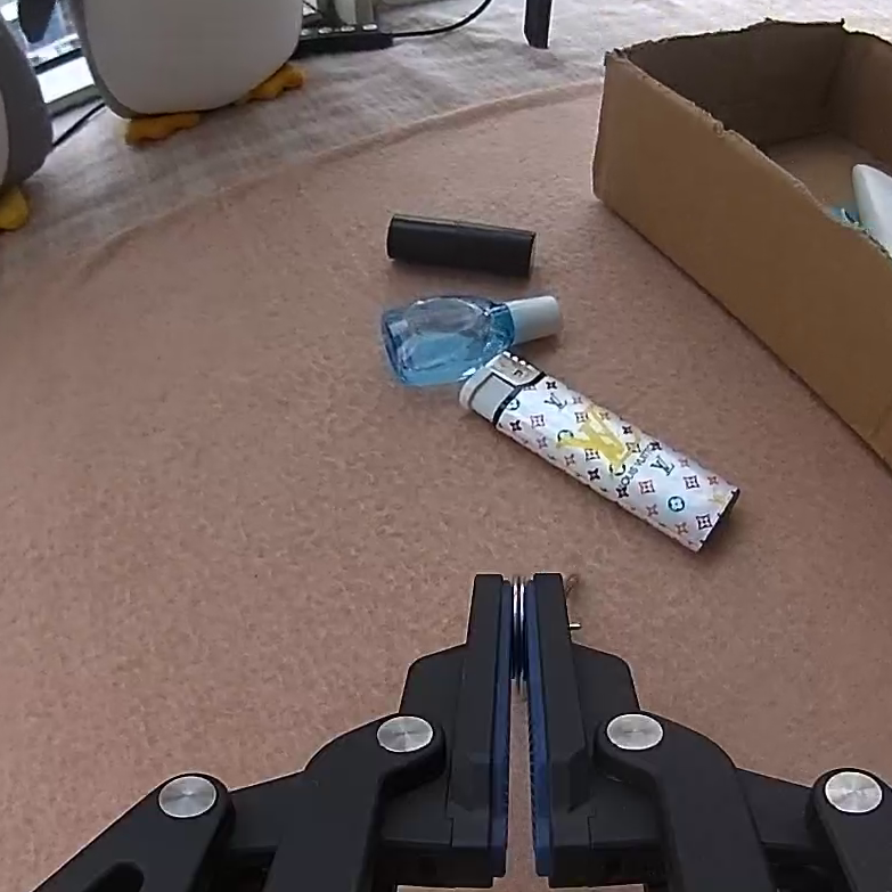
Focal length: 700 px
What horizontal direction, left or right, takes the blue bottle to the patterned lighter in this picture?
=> Right
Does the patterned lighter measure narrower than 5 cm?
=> Yes
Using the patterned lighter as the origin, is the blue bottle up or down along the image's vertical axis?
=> Up
